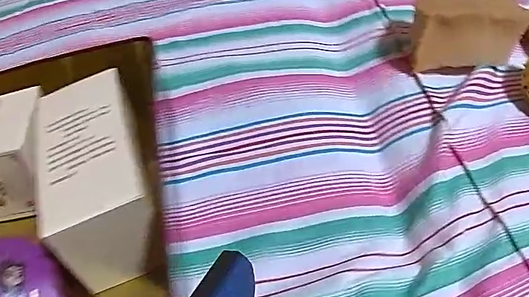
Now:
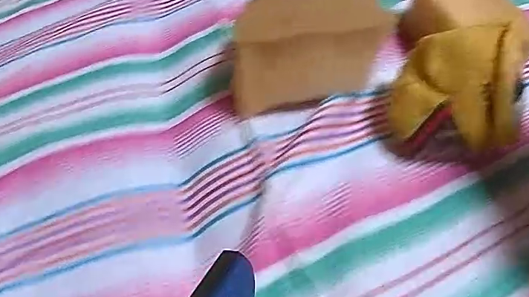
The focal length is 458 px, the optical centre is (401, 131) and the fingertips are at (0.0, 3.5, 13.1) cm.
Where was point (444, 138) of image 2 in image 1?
out of view
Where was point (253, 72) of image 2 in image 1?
[430, 38]
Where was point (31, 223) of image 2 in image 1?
[226, 129]
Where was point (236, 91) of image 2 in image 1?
[413, 53]
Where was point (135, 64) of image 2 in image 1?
[310, 27]
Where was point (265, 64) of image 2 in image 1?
[440, 34]
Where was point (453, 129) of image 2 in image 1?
out of view
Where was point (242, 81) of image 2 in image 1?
[418, 45]
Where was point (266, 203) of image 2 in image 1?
[441, 129]
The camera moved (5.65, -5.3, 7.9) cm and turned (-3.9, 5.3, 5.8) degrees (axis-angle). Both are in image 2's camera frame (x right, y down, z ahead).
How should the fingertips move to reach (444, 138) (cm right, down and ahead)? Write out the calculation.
Match in image 1: out of view, so can't triangulate
Depth ≈ 22.3 cm
Right of the camera = (x - centre x) × depth / focal length = (444 - 401) × 22.3 / 458 = 2.1 cm
Down from the camera = (y - centre y) × depth / focal length = (138 - 131) × 22.3 / 458 = 0.3 cm
From the fingertips = (right, down, depth) - fingertips = (2.1, 0.3, 22.3) - (0.0, 3.5, 13.1) = (2.1, -3.2, 9.2) cm
If I closed now, would that point be between the fingertips? no
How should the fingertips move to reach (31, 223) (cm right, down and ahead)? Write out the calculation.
Match in image 1: (226, 129)
Lens distortion: too large to triangulate
Depth ≈ 16.7 cm
Right of the camera ≈ -18.1 cm
Down from the camera ≈ 4.5 cm
From the fingertips = (right, down, depth) - fingertips = (-18.1, 4.5, 16.7) - (0.0, 3.5, 13.1) = (-18.1, 1.0, 3.6) cm
If I closed now, would that point be between the fingertips? no
